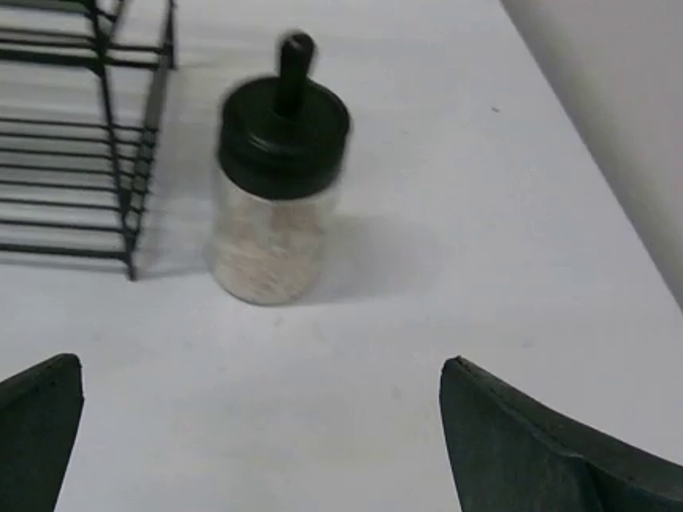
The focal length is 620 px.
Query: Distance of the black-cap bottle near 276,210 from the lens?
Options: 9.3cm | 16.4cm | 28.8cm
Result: 28.8cm
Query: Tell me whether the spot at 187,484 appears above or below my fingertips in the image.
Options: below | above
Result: below
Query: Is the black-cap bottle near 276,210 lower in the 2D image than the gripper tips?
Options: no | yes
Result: no
